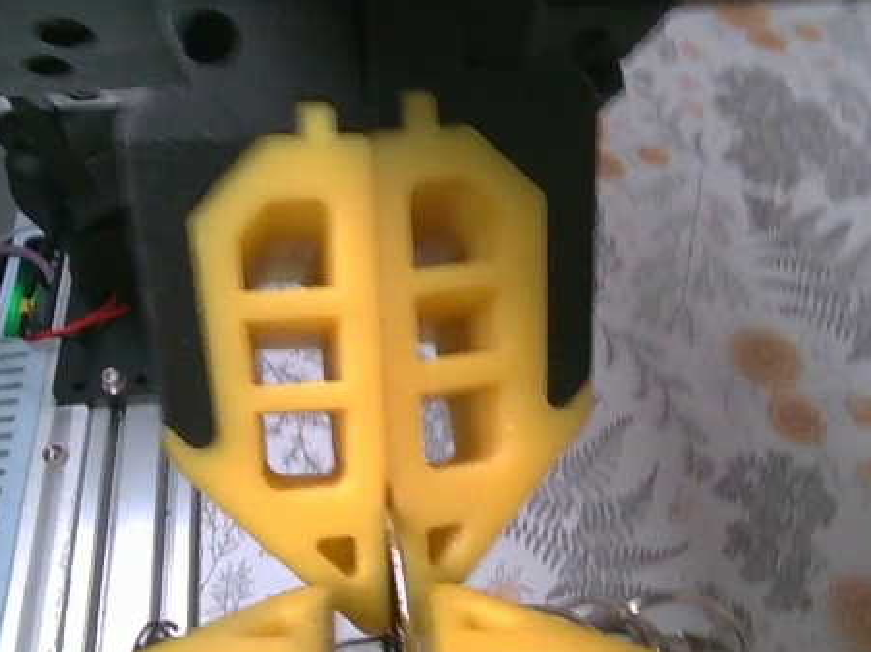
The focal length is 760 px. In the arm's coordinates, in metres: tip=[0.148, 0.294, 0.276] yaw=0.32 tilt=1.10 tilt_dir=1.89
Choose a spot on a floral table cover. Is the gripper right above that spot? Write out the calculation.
Floral table cover: at (777, 458)
Spot straight below the gripper: (378, 620)
Offset right in the image: about 0.213 m
Offset up in the image: about 0.157 m
Image right, in the arm's axes = (cos(yaw), sin(yaw)) = (cos(0.32), sin(0.32)) = (0.949, 0.315)
Image up, in the arm's axes = (-sin(yaw), cos(yaw)) = (-0.315, 0.949)
Move = offset right * image right + offset up * image up = 0.213 * (0.949, 0.315) + 0.157 * (-0.315, 0.949) = (0.153, 0.216) m
New position = tip + move = (0.148, 0.294) + (0.153, 0.216) = (0.301, 0.510) m
Length of the move = sqrt(0.153^2 + 0.216^2) = 0.265 m
Lined up (within 0.02 m)? 0.265 >= 0.02, so no
